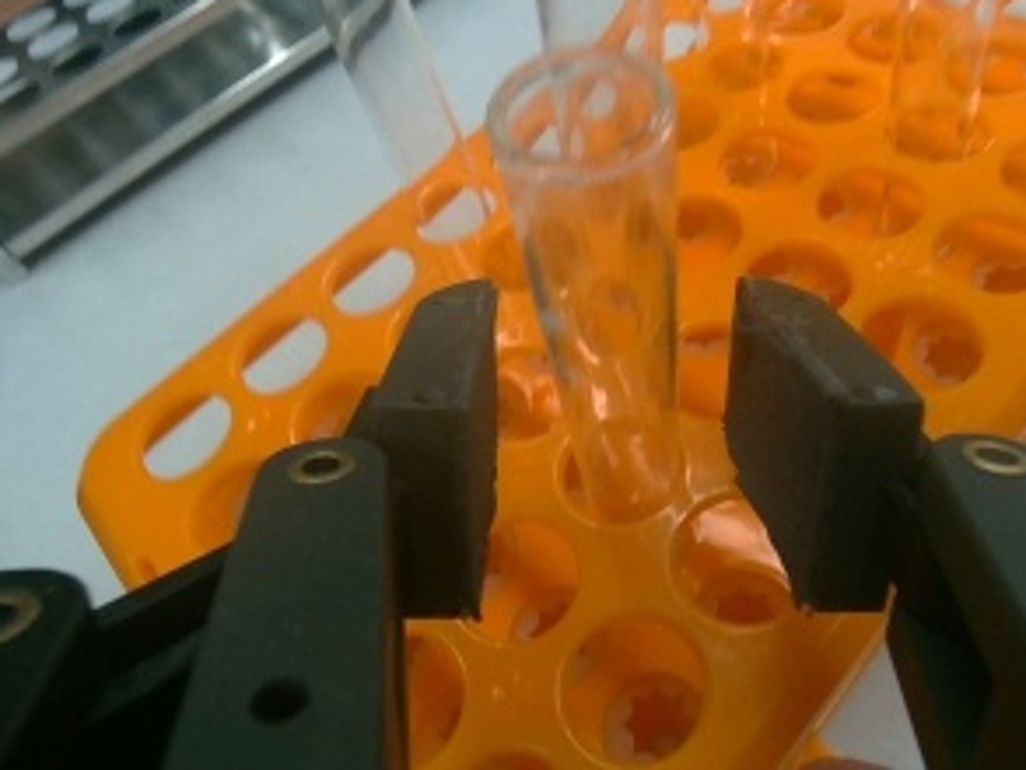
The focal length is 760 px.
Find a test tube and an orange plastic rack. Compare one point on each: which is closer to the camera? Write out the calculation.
Test tube: at (943, 57), depth ≈ 13.3 cm
Orange plastic rack: at (639, 656), depth ≈ 10.3 cm
Compare the depths: 10.3 < 13.3
Answer: orange plastic rack
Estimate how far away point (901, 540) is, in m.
0.074
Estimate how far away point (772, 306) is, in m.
0.091
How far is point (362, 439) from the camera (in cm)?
7.6
